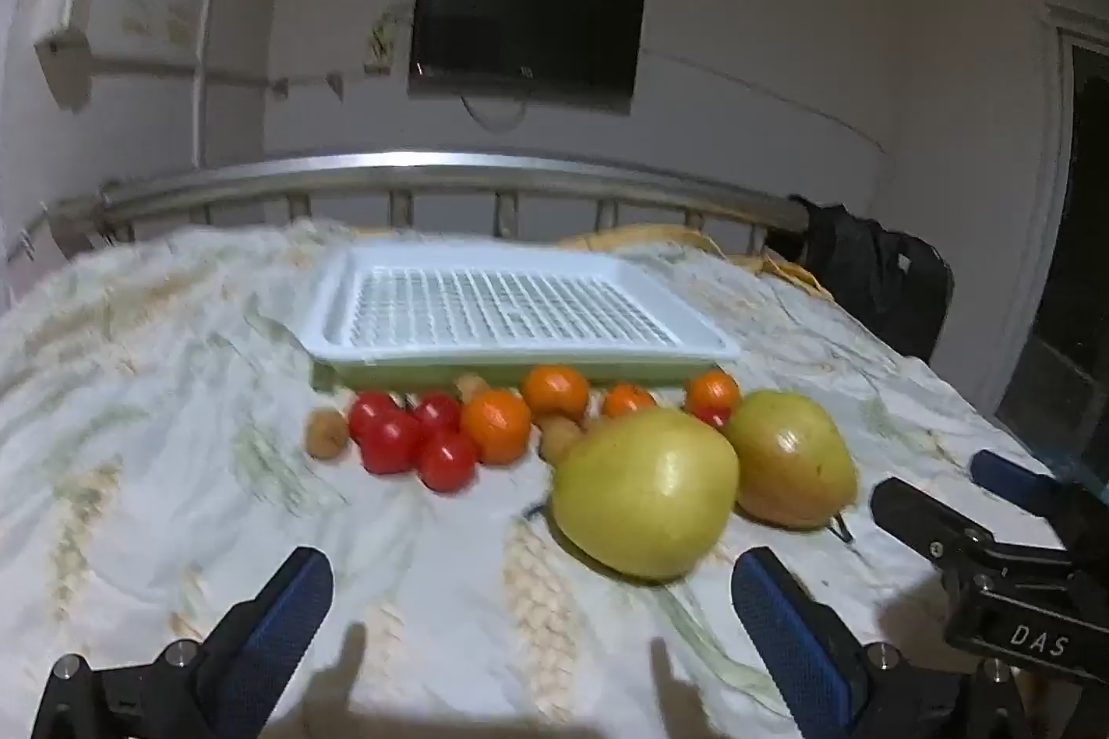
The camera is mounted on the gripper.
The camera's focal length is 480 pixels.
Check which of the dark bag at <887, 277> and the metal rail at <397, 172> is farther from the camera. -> It's the dark bag.
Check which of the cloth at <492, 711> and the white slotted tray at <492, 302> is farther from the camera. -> It's the white slotted tray.
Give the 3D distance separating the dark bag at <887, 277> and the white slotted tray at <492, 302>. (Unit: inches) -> Estimated: 31.0 in.
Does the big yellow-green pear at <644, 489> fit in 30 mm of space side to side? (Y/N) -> N
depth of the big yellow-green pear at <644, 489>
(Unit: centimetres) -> I'd estimate 16.9 cm.
